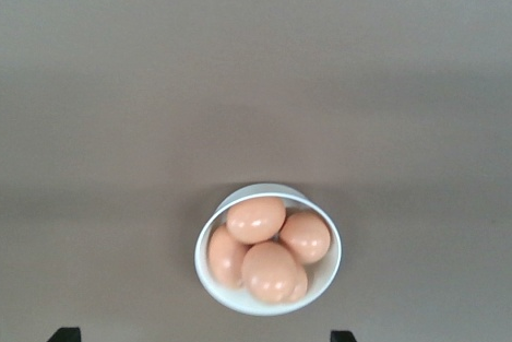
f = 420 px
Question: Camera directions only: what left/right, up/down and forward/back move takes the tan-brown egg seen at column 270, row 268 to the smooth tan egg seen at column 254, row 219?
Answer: Left: 1.1cm / up: 3.6cm / forward: 1.1cm.

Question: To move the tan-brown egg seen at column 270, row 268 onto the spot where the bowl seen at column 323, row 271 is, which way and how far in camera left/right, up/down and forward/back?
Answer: Right: 4.9cm / down: 1.1cm / forward: 4.1cm.

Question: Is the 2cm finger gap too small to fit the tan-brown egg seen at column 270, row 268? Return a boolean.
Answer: True

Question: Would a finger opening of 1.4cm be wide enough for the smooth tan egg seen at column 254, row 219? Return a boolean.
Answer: False

